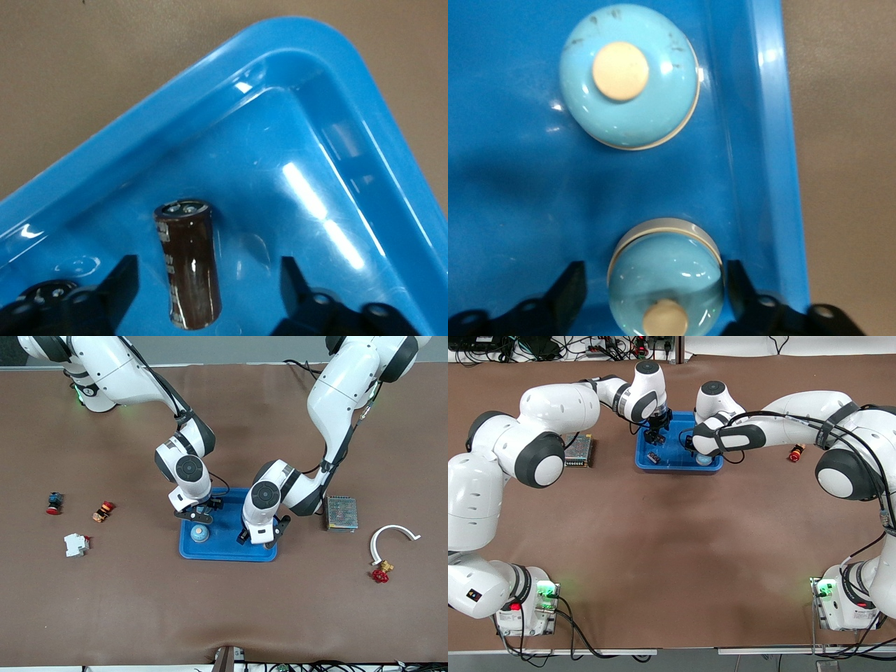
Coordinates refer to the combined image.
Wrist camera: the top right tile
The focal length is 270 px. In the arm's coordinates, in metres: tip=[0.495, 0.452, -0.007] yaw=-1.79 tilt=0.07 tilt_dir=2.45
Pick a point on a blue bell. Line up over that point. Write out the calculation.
Blue bell: at (666, 276)
Going straight down, the gripper lands at: (655, 267)
Offset right in the picture ≈ 0.008 m
Offset up in the picture ≈ 0.019 m (measured in the arm's xy plane; from this camera angle, the point appears below the landing spot)
Picture right, in the arm's axes = (cos(yaw), sin(yaw)) = (cos(-1.79), sin(-1.79)) = (-0.217, -0.976)
Picture up, in the arm's axes = (-sin(yaw), cos(yaw)) = (0.976, -0.217)
Move = offset right · picture right + offset up · picture up = 0.008 · (-0.217, -0.976) + 0.019 · (0.976, -0.217) = (0.017, -0.012) m
New position = tip + move = (0.495, 0.452) + (0.017, -0.012) = (0.512, 0.440) m
Length of the move = √(0.017² + (-0.012)²) = 0.021 m
Already lined up (within 0.02 m)? 0.021 ≥ 0.02, so no
